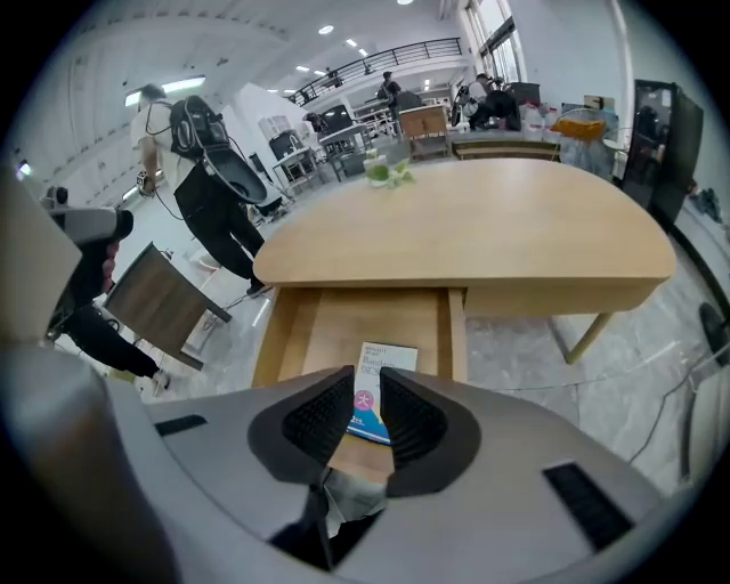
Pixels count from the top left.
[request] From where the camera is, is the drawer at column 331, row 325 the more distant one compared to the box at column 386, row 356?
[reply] yep
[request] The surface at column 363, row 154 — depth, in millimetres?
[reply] 2598 millimetres
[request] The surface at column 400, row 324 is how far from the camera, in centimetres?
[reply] 28.7 centimetres
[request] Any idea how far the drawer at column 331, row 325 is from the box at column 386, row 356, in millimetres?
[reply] 128 millimetres
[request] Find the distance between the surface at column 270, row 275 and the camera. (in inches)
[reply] 12.1 inches
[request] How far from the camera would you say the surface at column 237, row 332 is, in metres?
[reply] 1.021 metres
